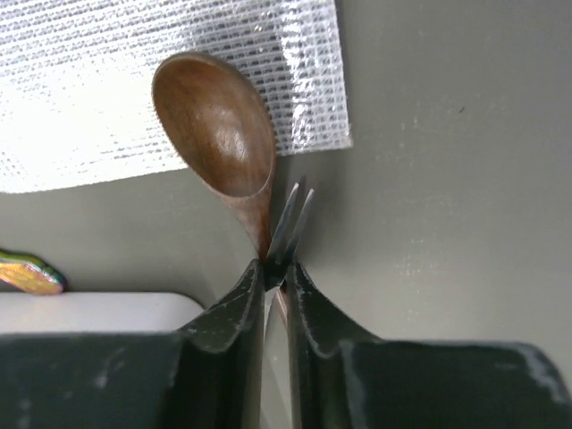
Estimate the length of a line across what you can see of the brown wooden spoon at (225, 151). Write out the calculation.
True span: about 2.8 cm
Opposite edges: (195, 172), (271, 122)
Span in the image = sqrt((271 - 195)^2 + (172 - 122)^2) = 91 px
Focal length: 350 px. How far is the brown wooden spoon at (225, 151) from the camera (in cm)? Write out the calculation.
Distance from the camera = focal length * true span / span in the image = 350 * 2.8 / 91 = 10.8 cm
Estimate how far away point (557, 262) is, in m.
0.132
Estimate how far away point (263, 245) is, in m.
0.133
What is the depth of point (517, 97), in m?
0.099
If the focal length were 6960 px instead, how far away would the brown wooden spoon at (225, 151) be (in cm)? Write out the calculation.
Distance from the camera = focal length * true span / span in the image = 6960 * 2.8 / 91 = 214.2 cm
